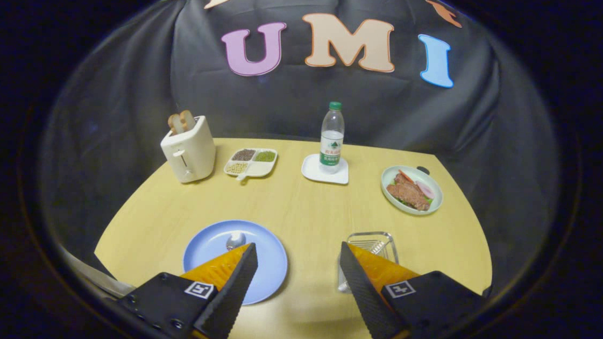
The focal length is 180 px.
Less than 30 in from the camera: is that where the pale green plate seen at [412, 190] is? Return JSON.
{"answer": true}

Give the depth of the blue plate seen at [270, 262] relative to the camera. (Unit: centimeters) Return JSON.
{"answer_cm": 27.8}

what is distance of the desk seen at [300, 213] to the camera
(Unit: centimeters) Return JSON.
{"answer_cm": 39.0}

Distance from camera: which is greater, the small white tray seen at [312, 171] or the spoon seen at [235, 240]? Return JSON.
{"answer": "small white tray"}

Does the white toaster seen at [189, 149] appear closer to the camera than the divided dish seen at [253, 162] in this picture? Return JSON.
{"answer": true}

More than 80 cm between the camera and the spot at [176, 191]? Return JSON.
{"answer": false}

